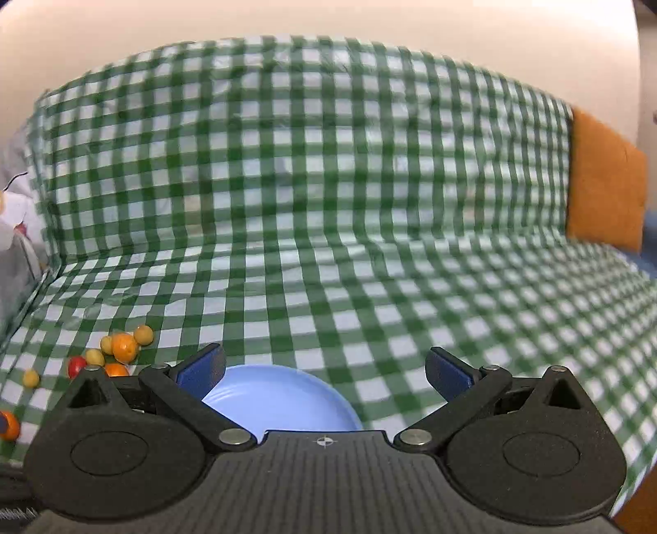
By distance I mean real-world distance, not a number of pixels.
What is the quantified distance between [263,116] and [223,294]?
0.34 m

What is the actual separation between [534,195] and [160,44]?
104.0cm

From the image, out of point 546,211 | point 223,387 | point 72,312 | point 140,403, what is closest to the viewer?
point 140,403

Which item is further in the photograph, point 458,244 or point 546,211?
point 546,211

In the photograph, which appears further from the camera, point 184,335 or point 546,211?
point 546,211

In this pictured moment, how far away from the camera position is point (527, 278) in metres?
0.54

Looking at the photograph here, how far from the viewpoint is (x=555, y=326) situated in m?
0.41

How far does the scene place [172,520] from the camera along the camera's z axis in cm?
3.0

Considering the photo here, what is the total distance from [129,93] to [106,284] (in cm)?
38.3

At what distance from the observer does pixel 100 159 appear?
1.513ft

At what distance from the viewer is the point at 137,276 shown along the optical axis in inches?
18.90

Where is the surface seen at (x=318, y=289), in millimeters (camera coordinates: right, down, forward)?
(-12, 21, 475)

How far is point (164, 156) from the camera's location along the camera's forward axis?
1.634 feet

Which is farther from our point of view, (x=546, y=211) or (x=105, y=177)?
(x=546, y=211)

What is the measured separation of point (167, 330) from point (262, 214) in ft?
1.00

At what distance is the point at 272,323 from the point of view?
0.41 metres

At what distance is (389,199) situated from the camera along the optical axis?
2.083 feet

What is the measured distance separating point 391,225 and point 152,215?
1.652 feet

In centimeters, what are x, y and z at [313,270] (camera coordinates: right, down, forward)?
(-2.0, -1.0, 51.7)

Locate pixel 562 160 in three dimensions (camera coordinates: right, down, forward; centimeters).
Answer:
(74.6, -36.4, 70.5)

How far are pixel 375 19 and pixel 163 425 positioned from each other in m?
0.81

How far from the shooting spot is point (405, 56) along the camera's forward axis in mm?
552

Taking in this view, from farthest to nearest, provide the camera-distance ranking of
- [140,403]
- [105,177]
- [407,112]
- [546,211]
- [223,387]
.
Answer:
[546,211]
[407,112]
[105,177]
[223,387]
[140,403]
